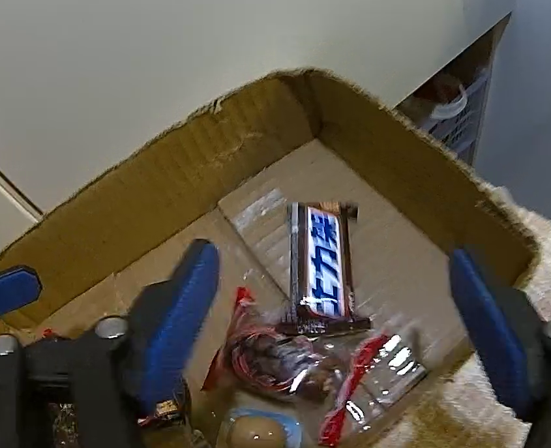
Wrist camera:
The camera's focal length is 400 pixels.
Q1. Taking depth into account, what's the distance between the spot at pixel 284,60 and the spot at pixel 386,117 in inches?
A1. 5.7

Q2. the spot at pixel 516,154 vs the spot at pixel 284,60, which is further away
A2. spot at pixel 516,154

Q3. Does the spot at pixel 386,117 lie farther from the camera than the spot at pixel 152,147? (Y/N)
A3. N.

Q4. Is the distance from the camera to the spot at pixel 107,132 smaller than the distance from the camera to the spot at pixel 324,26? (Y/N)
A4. Y.

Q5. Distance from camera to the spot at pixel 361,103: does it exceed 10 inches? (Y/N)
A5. N.

